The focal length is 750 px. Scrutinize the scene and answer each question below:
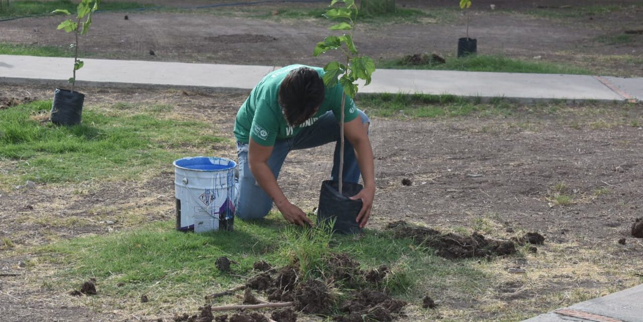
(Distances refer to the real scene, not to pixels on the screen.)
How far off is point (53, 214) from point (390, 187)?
2383 mm

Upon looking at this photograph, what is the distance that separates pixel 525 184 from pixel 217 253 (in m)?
2.69

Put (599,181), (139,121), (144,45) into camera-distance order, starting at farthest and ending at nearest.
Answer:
(144,45) > (139,121) > (599,181)

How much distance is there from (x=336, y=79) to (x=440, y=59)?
688cm

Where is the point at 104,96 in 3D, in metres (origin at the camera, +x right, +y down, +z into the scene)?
(-2.38, -0.70, 8.23)

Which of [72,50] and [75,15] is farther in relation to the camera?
[75,15]

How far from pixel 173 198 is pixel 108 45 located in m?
7.20

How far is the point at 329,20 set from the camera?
15641 mm

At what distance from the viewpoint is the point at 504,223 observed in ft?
15.9

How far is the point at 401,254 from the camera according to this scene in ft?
13.7

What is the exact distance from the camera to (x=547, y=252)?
14.3 feet

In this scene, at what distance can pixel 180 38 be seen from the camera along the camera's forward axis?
41.8ft

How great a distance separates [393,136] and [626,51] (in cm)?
727

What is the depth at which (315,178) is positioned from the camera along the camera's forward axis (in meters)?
5.80

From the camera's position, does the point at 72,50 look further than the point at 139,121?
Yes

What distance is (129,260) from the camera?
3971 mm

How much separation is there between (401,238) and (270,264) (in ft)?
2.90

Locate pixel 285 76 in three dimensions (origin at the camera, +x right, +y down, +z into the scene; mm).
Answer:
(-207, -482, 4273)

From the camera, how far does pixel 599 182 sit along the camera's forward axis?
575 centimetres

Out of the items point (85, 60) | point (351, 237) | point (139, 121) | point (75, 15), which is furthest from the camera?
point (75, 15)

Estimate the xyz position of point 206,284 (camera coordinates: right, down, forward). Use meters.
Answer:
(-0.57, 0.61, 3.75)

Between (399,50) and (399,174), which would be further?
(399,50)

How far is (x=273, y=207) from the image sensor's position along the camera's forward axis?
516 centimetres
